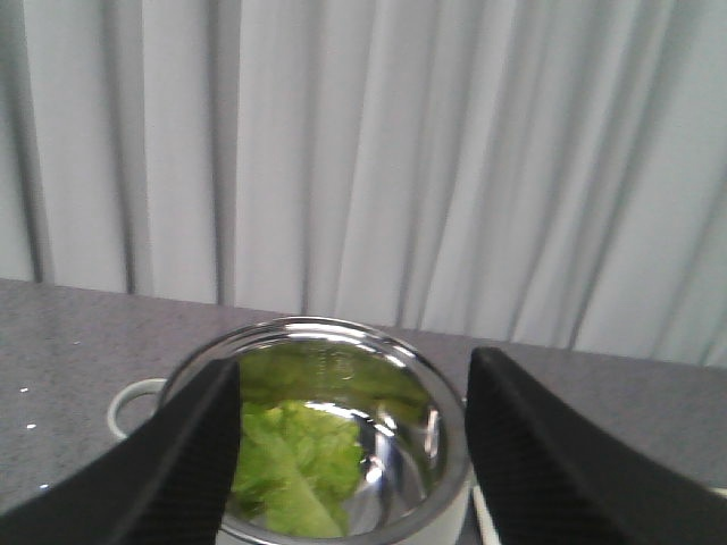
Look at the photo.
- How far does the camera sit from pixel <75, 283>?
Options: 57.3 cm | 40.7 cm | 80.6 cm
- 80.6 cm
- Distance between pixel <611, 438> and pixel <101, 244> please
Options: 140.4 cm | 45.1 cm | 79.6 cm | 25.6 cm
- 79.6 cm
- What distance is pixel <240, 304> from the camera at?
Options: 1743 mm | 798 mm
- 798 mm
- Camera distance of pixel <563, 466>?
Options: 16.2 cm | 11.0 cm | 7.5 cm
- 7.5 cm
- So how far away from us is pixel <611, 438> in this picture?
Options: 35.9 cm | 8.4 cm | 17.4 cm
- 8.4 cm
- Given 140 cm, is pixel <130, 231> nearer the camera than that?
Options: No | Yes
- Yes
